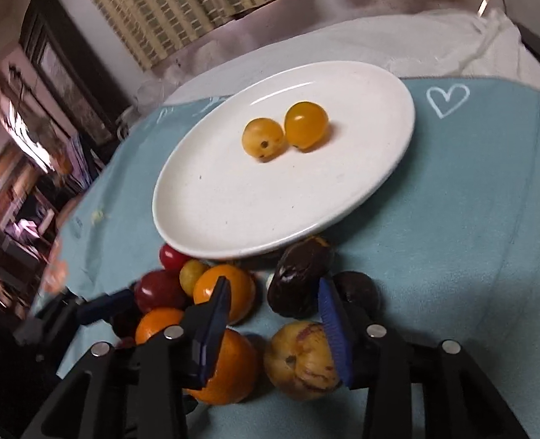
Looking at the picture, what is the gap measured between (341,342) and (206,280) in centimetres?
9.8

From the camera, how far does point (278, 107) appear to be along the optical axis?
28.0cm

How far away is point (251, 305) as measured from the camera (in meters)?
0.155

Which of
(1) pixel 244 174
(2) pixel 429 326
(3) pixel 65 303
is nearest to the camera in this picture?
(2) pixel 429 326

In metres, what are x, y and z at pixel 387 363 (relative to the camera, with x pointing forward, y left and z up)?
(0.060, -0.033, -0.041)

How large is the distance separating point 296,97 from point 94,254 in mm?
339

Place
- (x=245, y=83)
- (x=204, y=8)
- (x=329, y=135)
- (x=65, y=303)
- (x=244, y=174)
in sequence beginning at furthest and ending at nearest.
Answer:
(x=204, y=8) → (x=245, y=83) → (x=244, y=174) → (x=329, y=135) → (x=65, y=303)

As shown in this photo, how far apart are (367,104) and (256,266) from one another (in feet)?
0.555

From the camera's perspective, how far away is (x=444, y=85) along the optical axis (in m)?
0.172

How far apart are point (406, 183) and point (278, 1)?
99.1 cm

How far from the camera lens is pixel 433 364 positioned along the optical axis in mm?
61

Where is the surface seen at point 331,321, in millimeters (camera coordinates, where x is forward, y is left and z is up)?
(89, -23, -38)

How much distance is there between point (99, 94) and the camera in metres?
1.167

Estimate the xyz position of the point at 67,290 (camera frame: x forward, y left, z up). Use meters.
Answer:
(0.165, 0.174, -0.061)

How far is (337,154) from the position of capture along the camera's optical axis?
198mm

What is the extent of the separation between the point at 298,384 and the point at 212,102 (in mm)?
440

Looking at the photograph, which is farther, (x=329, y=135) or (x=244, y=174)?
(x=244, y=174)

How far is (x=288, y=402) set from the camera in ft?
0.366

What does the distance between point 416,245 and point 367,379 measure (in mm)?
87

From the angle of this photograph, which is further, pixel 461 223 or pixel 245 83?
pixel 245 83

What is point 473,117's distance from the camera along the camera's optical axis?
0.138 metres

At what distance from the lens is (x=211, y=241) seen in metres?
0.193

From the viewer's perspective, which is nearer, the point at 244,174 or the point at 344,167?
the point at 344,167
